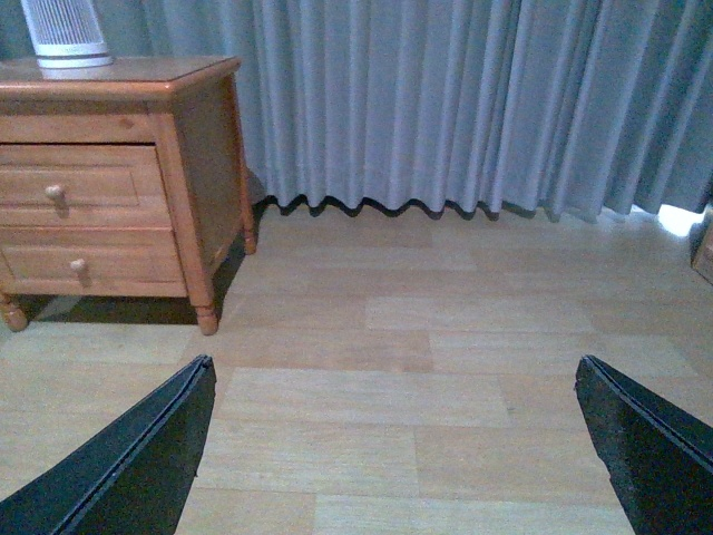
In camera coordinates, the surface at (158,222) has a depth of 79.1cm.
In camera coordinates, the surface at (318,91) has a depth of 121.3cm.
In camera coordinates, the surface at (682,493) has a depth of 7.3cm.
In camera coordinates, the surface at (389,129) has a depth of 127.8cm.
In camera coordinates, the surface at (514,223) has a depth of 139.7cm.
